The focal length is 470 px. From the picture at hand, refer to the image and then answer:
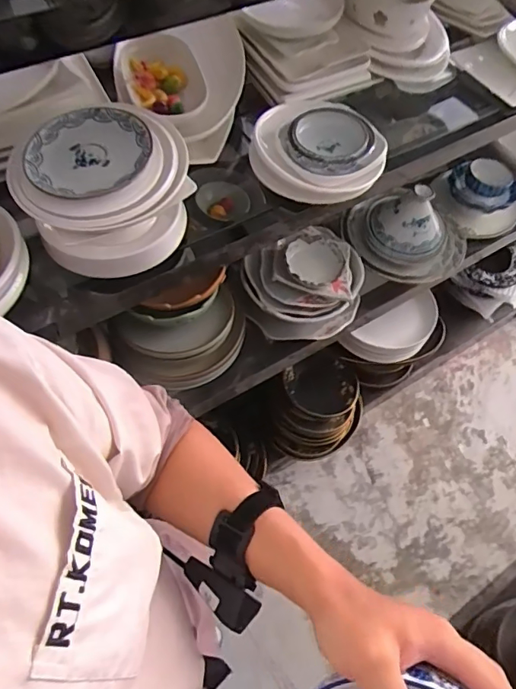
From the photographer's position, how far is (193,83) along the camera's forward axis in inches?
38.62

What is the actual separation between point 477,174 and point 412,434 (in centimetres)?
88.3

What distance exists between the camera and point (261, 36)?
1028 millimetres

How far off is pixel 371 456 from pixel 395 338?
0.485m

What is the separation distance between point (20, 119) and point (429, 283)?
96.5 centimetres

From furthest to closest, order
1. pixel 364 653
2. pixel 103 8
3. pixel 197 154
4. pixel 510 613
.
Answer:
pixel 510 613, pixel 197 154, pixel 103 8, pixel 364 653

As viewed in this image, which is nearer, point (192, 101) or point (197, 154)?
point (197, 154)

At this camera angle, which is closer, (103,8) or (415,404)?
(103,8)

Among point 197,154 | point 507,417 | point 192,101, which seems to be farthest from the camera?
point 507,417

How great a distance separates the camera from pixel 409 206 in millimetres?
1119

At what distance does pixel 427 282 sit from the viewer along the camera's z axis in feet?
3.907

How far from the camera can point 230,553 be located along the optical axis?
390 mm

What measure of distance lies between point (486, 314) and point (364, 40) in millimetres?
1137

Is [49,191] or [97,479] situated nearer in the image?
[97,479]

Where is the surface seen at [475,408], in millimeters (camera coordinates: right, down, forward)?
(823, 240, 1788)

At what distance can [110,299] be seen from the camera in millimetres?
787

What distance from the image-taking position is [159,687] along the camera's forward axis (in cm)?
31.8

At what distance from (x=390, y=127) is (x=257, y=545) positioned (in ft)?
3.905

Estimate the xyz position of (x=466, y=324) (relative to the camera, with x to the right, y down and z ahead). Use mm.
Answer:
(803, -78, 1820)

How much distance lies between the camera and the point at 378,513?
1.560 metres

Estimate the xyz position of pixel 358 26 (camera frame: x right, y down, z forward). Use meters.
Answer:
(0.213, -0.671, 0.993)

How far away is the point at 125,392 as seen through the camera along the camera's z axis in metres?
0.390

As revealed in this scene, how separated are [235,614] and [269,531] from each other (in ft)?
0.237
